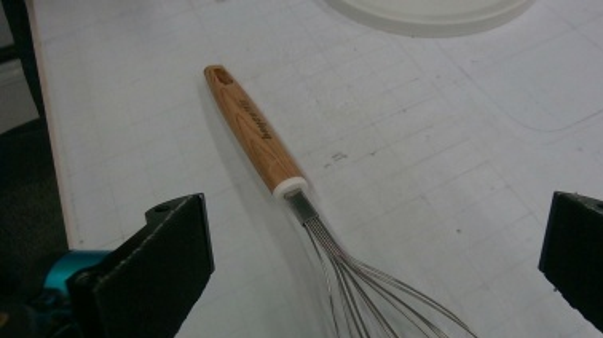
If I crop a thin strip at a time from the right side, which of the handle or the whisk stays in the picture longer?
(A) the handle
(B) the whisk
A
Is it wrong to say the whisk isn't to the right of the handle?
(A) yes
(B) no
A
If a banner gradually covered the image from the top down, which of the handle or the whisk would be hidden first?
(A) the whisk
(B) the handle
B
